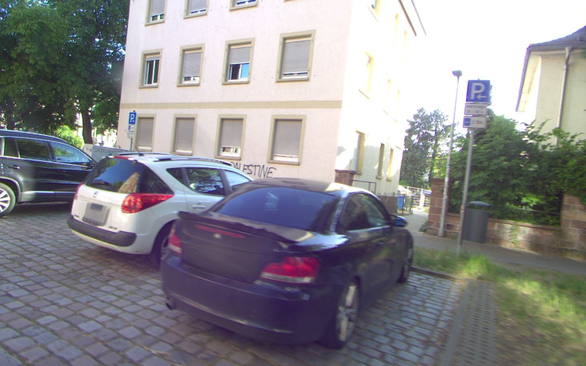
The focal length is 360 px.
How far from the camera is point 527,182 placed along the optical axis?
972 centimetres

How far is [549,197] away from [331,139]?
6459 millimetres

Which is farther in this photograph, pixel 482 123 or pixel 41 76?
pixel 41 76

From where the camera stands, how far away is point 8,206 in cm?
692

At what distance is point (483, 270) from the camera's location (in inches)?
253

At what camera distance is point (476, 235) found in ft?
22.4

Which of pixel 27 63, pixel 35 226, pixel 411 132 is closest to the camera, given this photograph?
pixel 35 226

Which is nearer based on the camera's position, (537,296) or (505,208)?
(537,296)

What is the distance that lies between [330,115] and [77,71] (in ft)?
43.8

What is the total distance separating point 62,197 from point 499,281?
342 inches

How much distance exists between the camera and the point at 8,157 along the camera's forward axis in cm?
686

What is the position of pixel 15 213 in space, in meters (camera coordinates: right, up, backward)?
(-5.87, -0.63, -7.46)

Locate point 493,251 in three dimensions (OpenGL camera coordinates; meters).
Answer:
(4.99, -1.66, -9.16)

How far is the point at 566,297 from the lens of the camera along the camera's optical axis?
16.1 ft

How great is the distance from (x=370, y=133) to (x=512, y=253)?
758cm

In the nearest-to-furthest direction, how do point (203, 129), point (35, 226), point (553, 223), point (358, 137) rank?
point (35, 226), point (553, 223), point (358, 137), point (203, 129)

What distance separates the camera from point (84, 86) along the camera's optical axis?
18.2 meters

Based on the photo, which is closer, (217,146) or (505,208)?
(505,208)

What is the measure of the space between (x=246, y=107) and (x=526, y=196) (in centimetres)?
994

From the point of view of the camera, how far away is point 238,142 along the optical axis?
14.9 metres

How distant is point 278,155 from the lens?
45.7ft

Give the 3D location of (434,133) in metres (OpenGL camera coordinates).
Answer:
(23.58, 8.04, -61.26)

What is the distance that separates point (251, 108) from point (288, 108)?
1.75m
